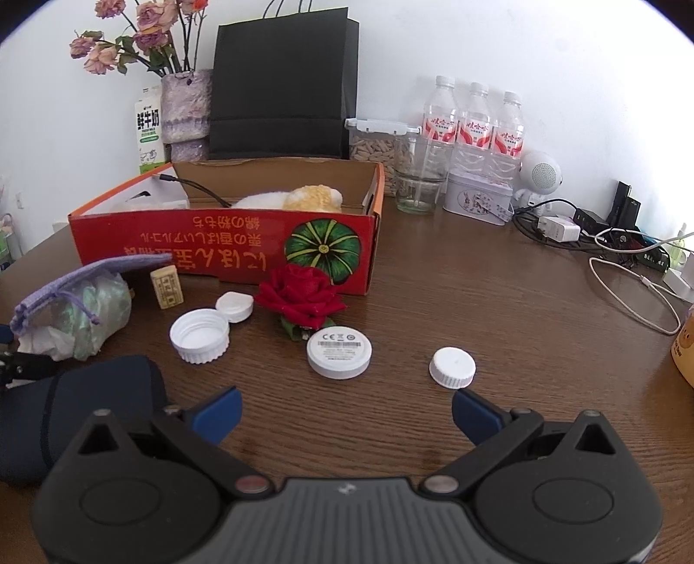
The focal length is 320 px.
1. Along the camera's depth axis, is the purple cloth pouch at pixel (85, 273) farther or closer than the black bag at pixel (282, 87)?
closer
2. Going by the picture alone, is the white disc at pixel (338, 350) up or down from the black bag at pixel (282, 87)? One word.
down
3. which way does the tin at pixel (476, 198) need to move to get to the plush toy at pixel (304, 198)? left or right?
left
